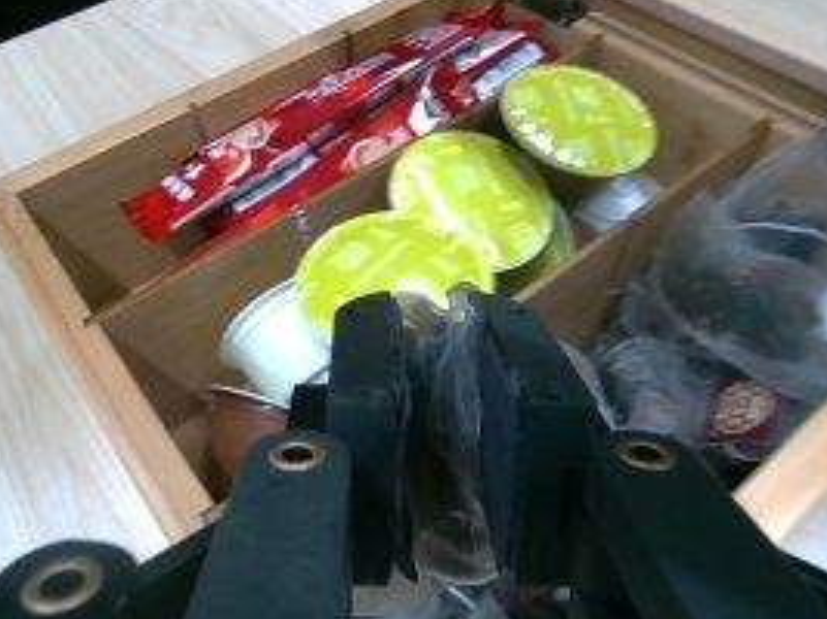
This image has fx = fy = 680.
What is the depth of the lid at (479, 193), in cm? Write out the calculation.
Real span ≈ 5.3 cm
Opposite edges: (408, 149), (550, 236)
Span in the image = √((550 − 408)² + (236 − 149)²) = 167 px
Depth = focal length × real span / span in the image = 680 × 5.3 / 167 = 21.6 cm
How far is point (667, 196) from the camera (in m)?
0.198
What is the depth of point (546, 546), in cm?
7.8
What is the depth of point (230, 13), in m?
0.427
